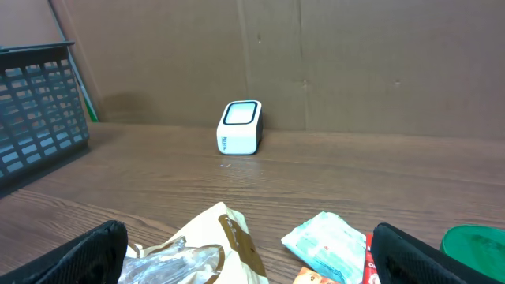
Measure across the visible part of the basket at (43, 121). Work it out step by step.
True size ~ 25.2 cm
Opposite edges: (35, 46), (44, 161)
Size in pixels = sqrt((44 - 35)**2 + (161 - 46)**2) = 115 px
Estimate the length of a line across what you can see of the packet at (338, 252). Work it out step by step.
True size ~ 8.0 cm
Opposite edges: (302, 225), (362, 270)
Size in pixels = sqrt((362 - 302)**2 + (270 - 225)**2) = 75 px
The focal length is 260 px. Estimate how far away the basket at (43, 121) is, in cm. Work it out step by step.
Depth = focal length * true size / size in pixels = 260 * 25.2 / 115 = 57.0 cm
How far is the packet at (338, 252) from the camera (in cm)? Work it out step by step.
Depth = focal length * true size / size in pixels = 260 * 8.0 / 75 = 27.7 cm
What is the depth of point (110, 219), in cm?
41.7
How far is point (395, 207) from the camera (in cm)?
36.2
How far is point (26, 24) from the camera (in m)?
0.85
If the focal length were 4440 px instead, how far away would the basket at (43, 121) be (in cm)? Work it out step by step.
Depth = focal length * true size / size in pixels = 4440 * 25.2 / 115 = 972.9 cm
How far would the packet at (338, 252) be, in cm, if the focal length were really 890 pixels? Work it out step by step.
Depth = focal length * true size / size in pixels = 890 * 8.0 / 75 = 94.9 cm
